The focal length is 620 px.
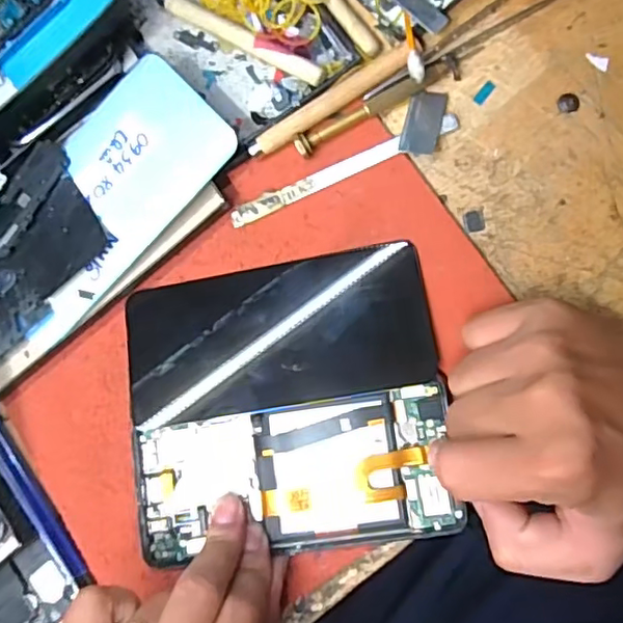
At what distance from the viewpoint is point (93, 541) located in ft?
1.127

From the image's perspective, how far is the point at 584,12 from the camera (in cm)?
30.3

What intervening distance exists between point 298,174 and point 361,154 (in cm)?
3.6

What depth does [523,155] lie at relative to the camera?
1.018 feet

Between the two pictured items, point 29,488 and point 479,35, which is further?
point 29,488

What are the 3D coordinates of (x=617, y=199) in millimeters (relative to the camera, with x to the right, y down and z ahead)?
(155, -57, 301)

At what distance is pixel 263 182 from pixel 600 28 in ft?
0.648

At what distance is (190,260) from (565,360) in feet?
0.643

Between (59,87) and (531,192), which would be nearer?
(531,192)

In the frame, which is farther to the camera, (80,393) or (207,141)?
(80,393)

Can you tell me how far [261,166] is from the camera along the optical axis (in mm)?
335

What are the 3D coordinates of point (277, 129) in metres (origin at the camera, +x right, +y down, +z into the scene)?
(-0.018, -0.098, 0.323)

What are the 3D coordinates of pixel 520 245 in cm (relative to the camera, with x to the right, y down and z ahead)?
(10.8, -3.4, 31.0)

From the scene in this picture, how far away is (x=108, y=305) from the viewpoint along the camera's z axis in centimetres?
34.1

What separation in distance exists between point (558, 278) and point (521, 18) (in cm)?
14.1

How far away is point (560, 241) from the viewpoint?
0.306m

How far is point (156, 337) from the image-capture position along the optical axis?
27.79 inches

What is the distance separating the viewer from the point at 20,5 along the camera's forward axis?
31.3 centimetres

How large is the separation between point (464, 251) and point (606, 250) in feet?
0.233

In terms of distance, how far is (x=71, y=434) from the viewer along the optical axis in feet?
1.145

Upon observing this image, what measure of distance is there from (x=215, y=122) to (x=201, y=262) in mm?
75
